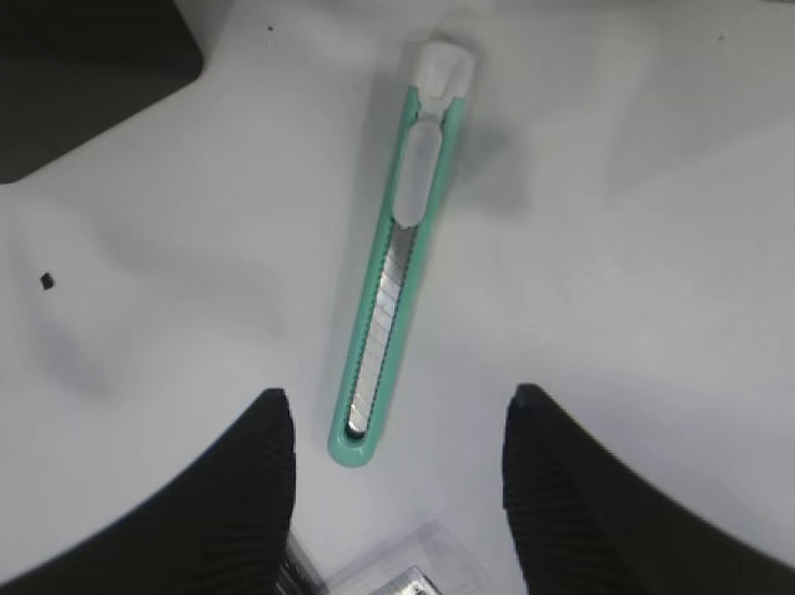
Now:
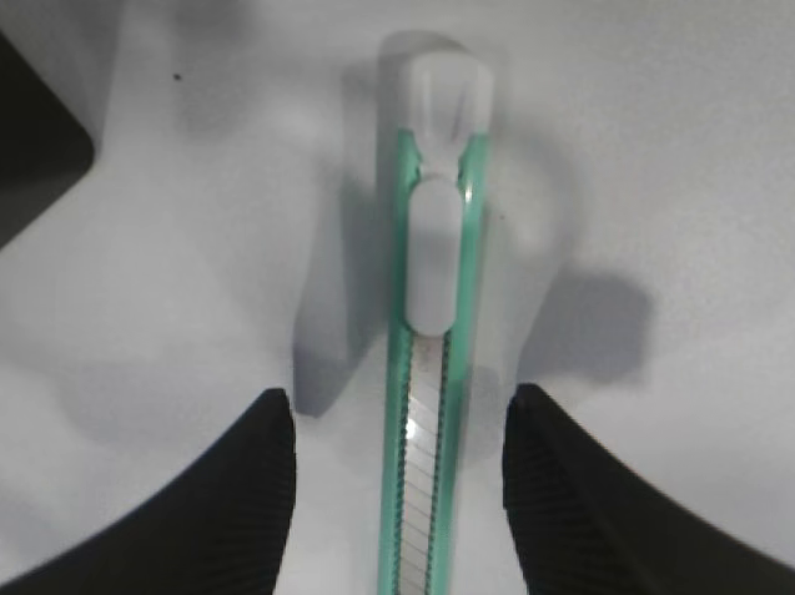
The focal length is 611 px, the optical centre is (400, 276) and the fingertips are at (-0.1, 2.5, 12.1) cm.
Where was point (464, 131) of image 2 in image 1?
[450, 93]
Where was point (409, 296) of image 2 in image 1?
[396, 193]
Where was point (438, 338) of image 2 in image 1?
[410, 229]
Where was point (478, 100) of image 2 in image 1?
[462, 75]
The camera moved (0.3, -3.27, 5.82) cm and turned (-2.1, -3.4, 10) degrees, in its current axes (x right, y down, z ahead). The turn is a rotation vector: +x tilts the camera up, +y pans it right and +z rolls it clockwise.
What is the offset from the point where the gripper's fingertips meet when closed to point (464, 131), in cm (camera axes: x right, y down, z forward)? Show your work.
Same point in image 1: (450, 93)
Lens distortion: small
With the camera's turn undone = (450, 93) rotated by (2.1, 3.4, -10) degrees = (452, 58)
Shift in y = 58 - 131 = -73 px
Pixels from centre = 58 - 276 = -218 px
Depth = (focal length * move down - pixels from centre * move ahead) / shift = (611 * (-3.27) - (-218) * 5.82) / (-73) = (-1997.97 - (-1268.76)) / (-73) = -729.21 / (-73) = 10.0 cm
Right of the camera = (x - centre x) * depth / focal length = (464 - 400) * 10.0 / 611 = 1.0 cm
Down from the camera = (y - centre y) * depth / focal length = (131 - 276) * 10.0 / 611 = -2.4 cm
Offset = (right, down, depth) - fingertips = (1.0, -2.4, 10.0) - (-0.1, 2.5, 12.1) = (1.1, -4.9, -2.1) cm
Between the fingers? no
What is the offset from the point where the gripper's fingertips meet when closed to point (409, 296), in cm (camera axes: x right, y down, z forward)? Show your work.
Same point in image 1: (396, 193)
Lens distortion: small
With the camera's turn undone = (396, 193) rotated by (2.1, 3.4, -10) degrees = (416, 169)
Shift in y = 169 - 296 = -127 px
Pixels from centre = 169 - 276 = -107 px
Depth = (focal length * move down - pixels from centre * move ahead) / shift = (611 * (-3.27) - (-107) * 5.82) / (-127) = (-1997.97 - (-622.74)) / (-127) = -1375.23 / (-127) = 10.8 cm
Right of the camera = (x - centre x) * depth / focal length = (409 - 400) * 10.8 / 611 = 0.2 cm
Down from the camera = (y - centre y) * depth / focal length = (296 - 276) * 10.8 / 611 = 0.4 cm
Offset = (right, down, depth) - fingertips = (0.2, 0.4, 10.8) - (-0.1, 2.5, 12.1) = (0.3, -2.1, -1.3) cm
Between the fingers? no
